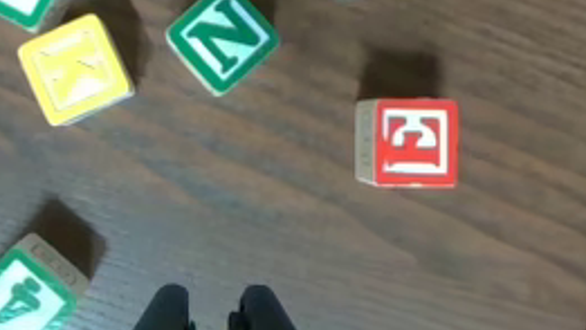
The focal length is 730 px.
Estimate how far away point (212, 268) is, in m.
0.28
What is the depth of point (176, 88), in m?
0.28
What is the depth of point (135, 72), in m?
0.28
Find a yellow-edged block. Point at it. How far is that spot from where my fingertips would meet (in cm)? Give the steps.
Where the fingertips would meet: at (199, 328), depth ≈ 9.5 cm
Yellow-edged block: at (70, 59), depth ≈ 25.1 cm
Ahead = object depth − fingertip depth = 25.1 − 9.5 = 15.6 cm
Right of the fingertips ≈ -4.6 cm
Down from the fingertips ≈ -3.7 cm
Distance = √(ahead² + right² + down²) = √(15.6² + (-4.6)² + (-3.7)²) = 16.7 cm
